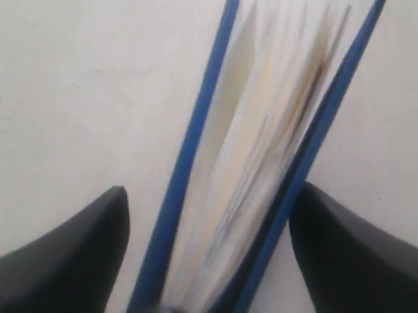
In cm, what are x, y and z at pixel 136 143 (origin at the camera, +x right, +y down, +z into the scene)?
(-7.0, 0.1, 31.5)

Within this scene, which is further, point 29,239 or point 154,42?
point 154,42

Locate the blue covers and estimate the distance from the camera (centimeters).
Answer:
(187,150), 30.7 centimeters

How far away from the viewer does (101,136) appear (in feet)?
1.06

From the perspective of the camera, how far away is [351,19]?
34.8 centimetres

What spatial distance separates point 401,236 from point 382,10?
23.8 cm

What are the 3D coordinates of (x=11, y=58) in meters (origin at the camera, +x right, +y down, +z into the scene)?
(-0.227, -0.097, 0.375)

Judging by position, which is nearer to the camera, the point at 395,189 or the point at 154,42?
the point at 395,189

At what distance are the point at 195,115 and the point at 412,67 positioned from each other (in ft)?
0.72

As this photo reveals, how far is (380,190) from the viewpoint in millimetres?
275

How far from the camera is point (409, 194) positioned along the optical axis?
27.1 centimetres

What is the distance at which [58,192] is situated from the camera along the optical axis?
0.30 m

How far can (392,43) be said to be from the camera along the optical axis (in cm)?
33.2

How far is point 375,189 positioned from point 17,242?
31.5 cm

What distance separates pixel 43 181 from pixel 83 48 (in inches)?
6.20

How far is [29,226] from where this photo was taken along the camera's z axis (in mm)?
293

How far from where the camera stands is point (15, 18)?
0.40m
